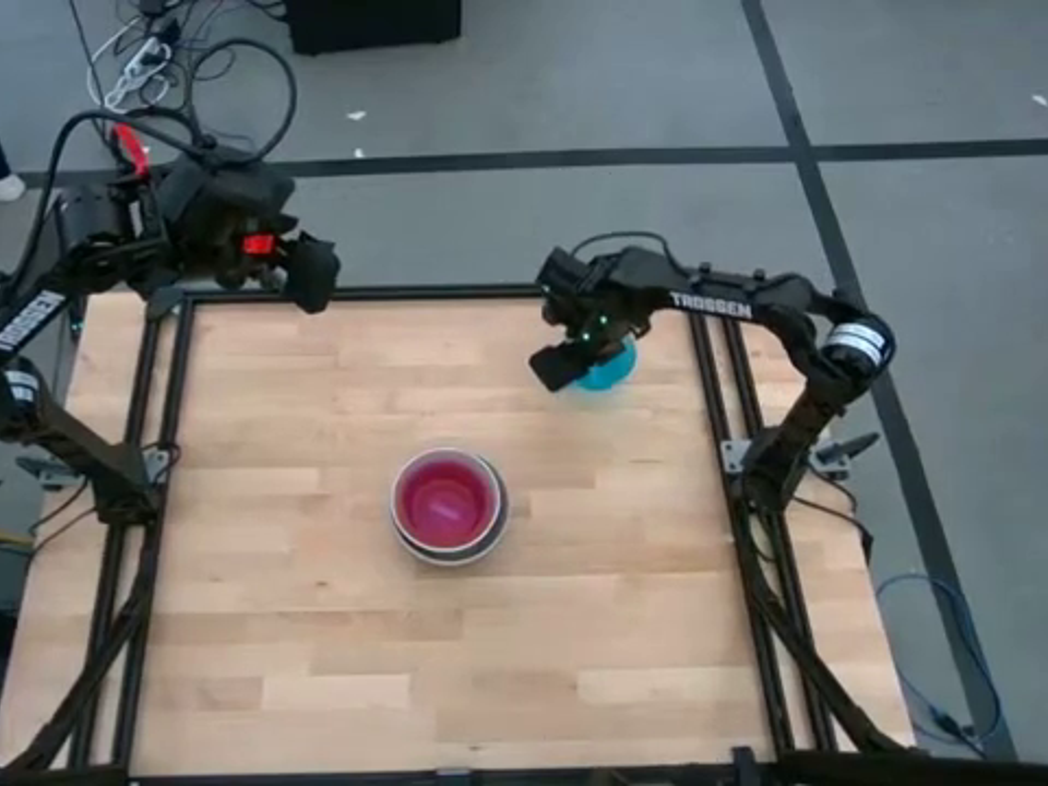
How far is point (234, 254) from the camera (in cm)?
62.8
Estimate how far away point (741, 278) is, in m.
0.74
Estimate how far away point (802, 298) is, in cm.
70.1
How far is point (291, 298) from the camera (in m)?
0.67
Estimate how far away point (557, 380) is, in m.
0.95
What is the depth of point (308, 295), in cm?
65.4
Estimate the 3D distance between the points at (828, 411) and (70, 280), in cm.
76.9
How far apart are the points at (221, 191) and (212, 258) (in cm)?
8.9
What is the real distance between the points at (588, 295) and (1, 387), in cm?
63.3
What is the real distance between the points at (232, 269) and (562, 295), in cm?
43.9
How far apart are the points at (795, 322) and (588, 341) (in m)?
0.29
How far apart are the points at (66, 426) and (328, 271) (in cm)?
37.1
